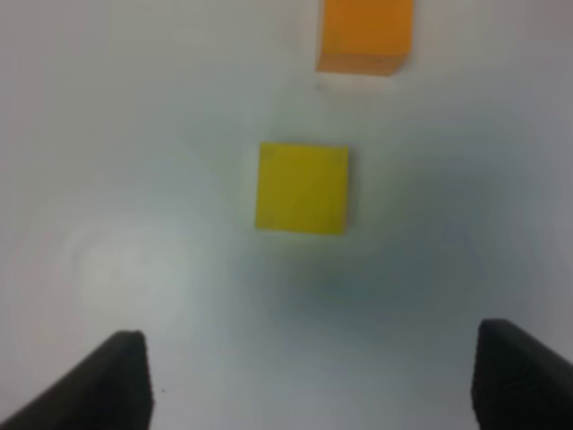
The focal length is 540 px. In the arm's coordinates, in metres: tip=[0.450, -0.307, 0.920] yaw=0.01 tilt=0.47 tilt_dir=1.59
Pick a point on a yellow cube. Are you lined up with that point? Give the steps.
Yellow cube: pixel (301, 188)
Where the gripper would land: (284, 297)
Offset right in the image ≈ 0.007 m
Offset up in the image ≈ 0.051 m
Image right, in the arm's axes = (cos(yaw), sin(yaw)) = (cos(0.01), sin(0.01)) = (1.000, 0.010)
Image up, in the arm's axes = (-sin(yaw), cos(yaw)) = (-0.010, 1.000)
Move = offset right × image right + offset up × image up = 0.007 × (1.000, 0.010) + 0.051 × (-0.010, 1.000) = (0.006, 0.051) m
Target = tip + move = (0.450, -0.307) + (0.006, 0.051) = (0.456, -0.256) m
Length of the move = √(0.006² + 0.051²) = 0.051 m
Lined up (within 0.02 m)? 0.051 ≥ 0.02, so no
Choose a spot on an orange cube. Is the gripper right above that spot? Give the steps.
Orange cube: pixel (365, 34)
Where the gripper would land: (284, 297)
Offset right in the image ≈ 0.035 m
Offset up in the image ≈ 0.122 m
Image right, in the arm's axes = (cos(yaw), sin(yaw)) = (cos(0.01), sin(0.01)) = (1.000, 0.010)
Image up, in the arm's axes = (-sin(yaw), cos(yaw)) = (-0.010, 1.000)
Move = offset right × image right + offset up × image up = 0.035 × (1.000, 0.010) + 0.122 × (-0.010, 1.000) = (0.034, 0.122) m
Target = tip + move = (0.450, -0.307) + (0.034, 0.122) = (0.484, -0.185) m
Length of the move = √(0.034² + 0.122²) = 0.127 m
Lined up (within 0.02 m)? 0.127 ≥ 0.02, so no
